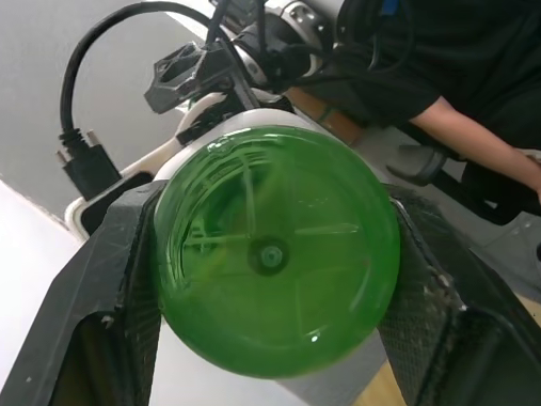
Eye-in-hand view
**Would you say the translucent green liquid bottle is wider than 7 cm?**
No

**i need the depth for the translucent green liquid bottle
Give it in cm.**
About 7.7 cm

